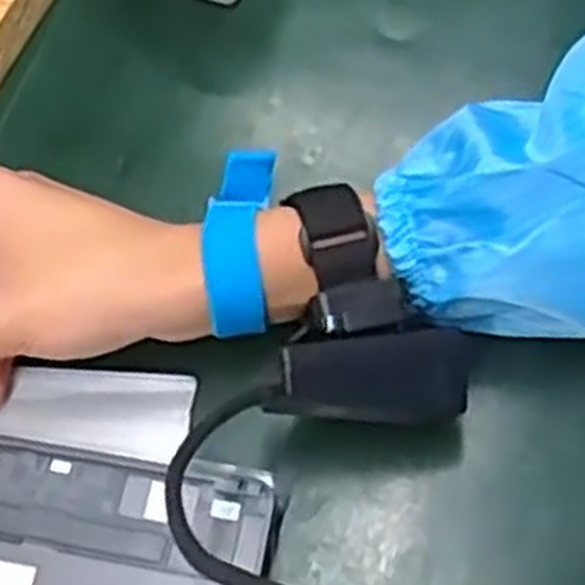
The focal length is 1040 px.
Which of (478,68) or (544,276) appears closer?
(544,276)

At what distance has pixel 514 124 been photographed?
1.226ft

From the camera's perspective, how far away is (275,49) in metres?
0.475

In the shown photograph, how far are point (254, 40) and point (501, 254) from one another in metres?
0.184

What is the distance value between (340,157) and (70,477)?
0.180 meters

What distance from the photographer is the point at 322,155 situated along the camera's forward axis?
462mm

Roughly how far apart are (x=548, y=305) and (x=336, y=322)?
77mm

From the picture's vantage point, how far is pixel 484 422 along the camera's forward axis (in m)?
0.400

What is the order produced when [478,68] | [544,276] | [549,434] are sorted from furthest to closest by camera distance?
[478,68]
[549,434]
[544,276]

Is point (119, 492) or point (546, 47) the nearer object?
point (119, 492)

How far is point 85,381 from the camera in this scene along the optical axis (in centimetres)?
41.6

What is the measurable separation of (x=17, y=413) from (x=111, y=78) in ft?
0.540

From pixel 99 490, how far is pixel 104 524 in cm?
1.3

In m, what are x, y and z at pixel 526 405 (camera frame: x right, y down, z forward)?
(0.089, 0.043, 0.402)

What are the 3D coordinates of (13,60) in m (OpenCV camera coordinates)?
(-0.131, -0.109, 0.482)

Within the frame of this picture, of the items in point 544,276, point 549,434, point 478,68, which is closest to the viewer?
point 544,276

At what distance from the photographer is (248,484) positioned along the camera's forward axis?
37.8cm

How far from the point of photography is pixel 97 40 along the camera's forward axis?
48.5cm

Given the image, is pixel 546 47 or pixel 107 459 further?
pixel 546 47

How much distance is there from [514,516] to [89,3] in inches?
12.08

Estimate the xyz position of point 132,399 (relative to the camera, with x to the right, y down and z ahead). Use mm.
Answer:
(-63, 42, 410)

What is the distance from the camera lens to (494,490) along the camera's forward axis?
39.0 cm

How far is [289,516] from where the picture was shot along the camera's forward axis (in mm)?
391
